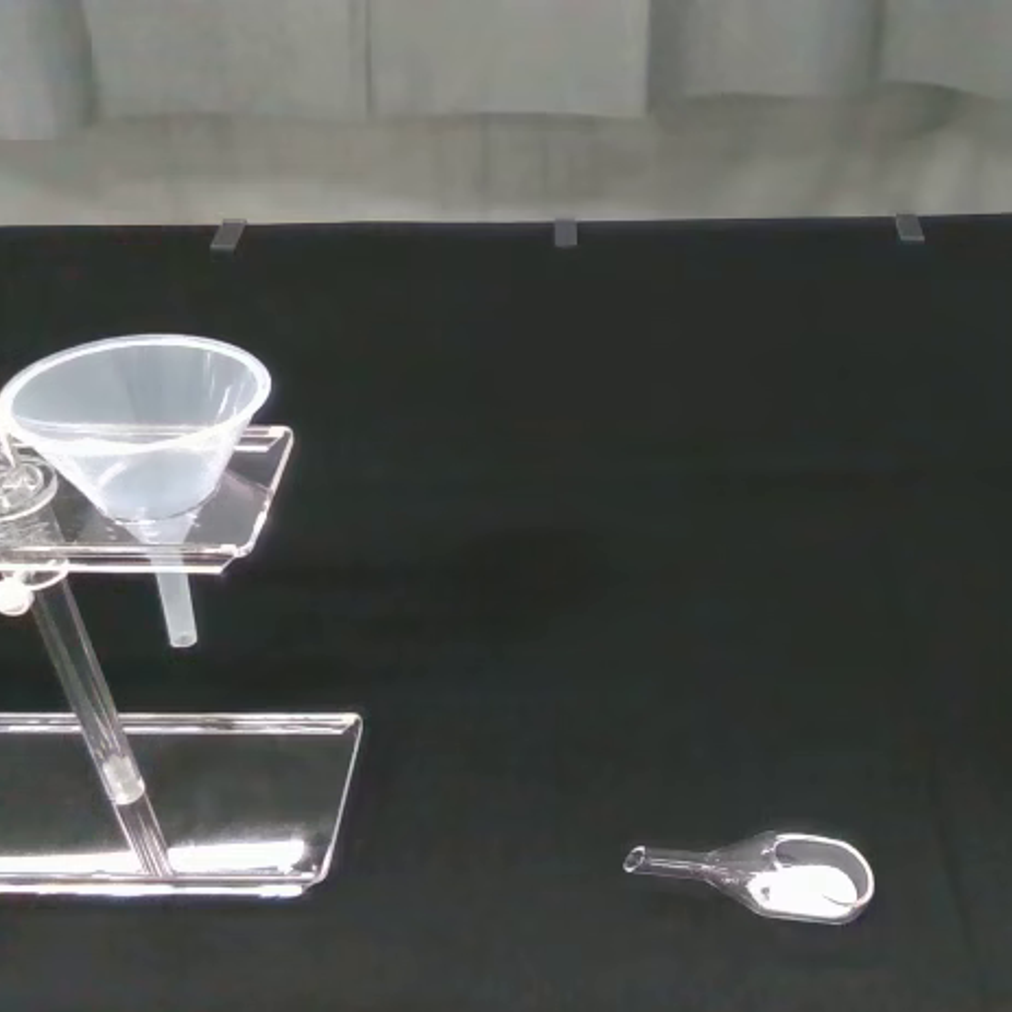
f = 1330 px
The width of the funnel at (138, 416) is 3 inches.
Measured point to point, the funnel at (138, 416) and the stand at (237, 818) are 8 inches apart.
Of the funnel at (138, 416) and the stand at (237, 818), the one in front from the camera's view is the funnel.
